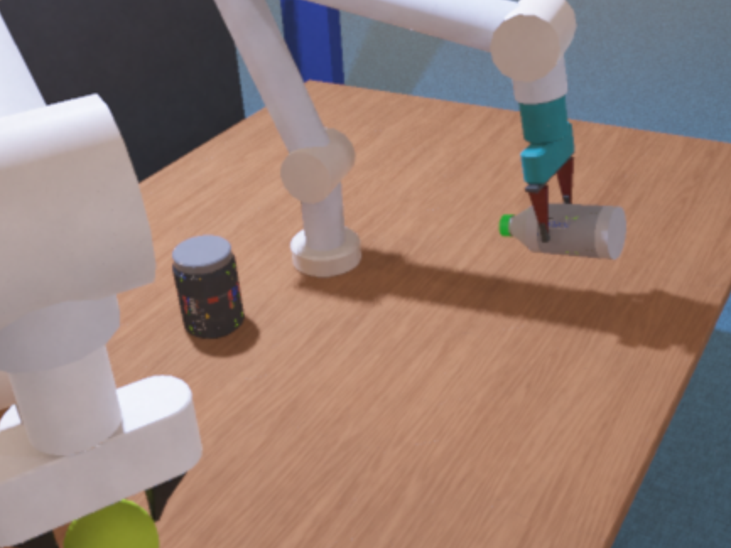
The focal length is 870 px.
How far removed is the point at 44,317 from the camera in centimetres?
43.6

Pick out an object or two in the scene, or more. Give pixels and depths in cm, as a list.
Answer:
- jar (208, 287): 110.4 cm
- bottle (571, 230): 108.9 cm

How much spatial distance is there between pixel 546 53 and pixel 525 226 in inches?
9.17

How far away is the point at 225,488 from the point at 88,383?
18.83 inches

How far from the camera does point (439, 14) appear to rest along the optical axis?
1.015m

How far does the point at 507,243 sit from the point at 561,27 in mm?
408

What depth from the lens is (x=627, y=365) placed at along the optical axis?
42.14 inches

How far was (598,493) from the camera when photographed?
90.3 cm

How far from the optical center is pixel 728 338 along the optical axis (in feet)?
6.858

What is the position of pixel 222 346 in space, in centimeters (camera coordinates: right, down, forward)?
(-19.0, 9.6, 114.0)

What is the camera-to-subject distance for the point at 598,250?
42.53 inches

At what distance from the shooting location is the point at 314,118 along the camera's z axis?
118.1cm

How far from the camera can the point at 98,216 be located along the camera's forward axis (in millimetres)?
417

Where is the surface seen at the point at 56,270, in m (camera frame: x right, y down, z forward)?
(-0.151, -0.002, 0.417)
